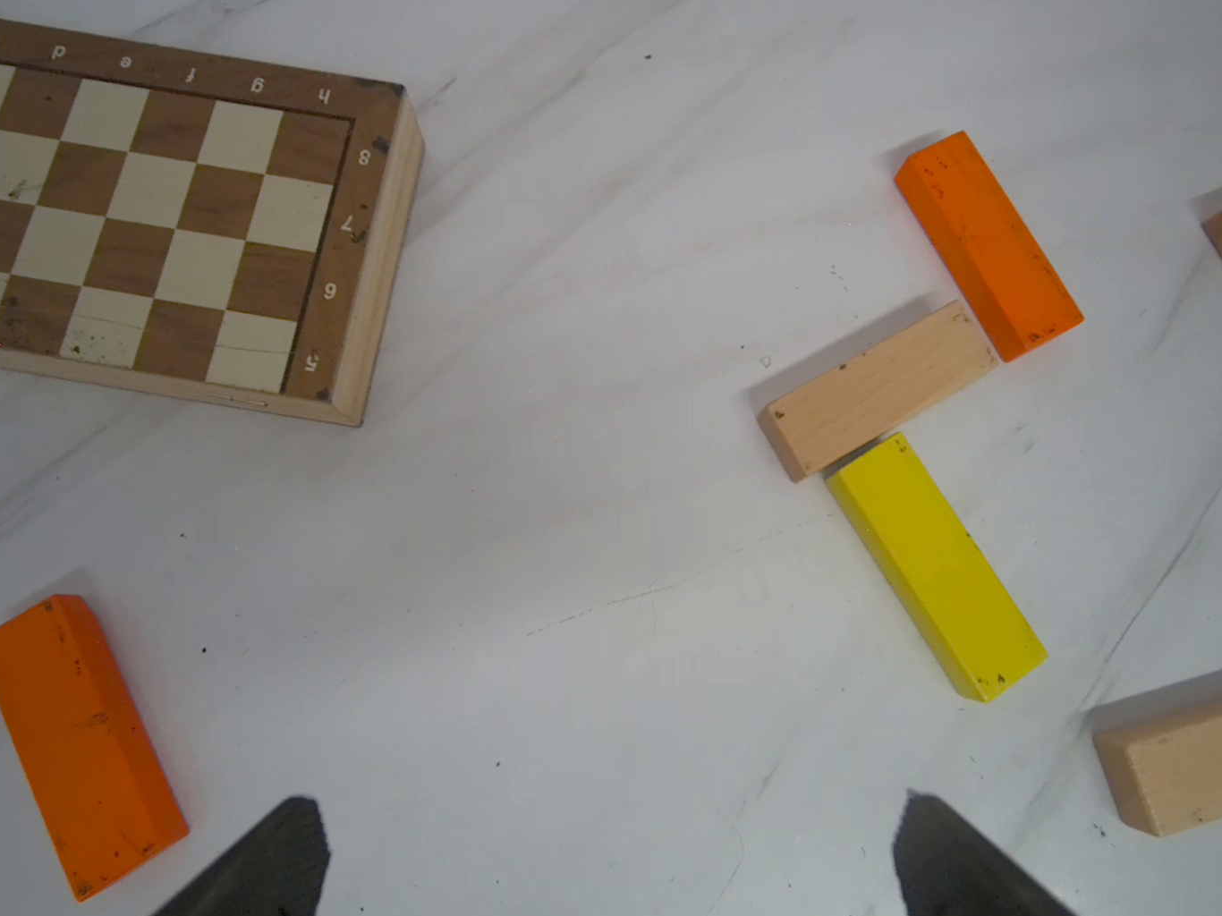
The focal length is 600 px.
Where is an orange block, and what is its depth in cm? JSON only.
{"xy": [79, 742], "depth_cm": 19.5}
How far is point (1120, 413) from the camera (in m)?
0.242
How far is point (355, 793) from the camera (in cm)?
20.8
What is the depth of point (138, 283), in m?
0.210
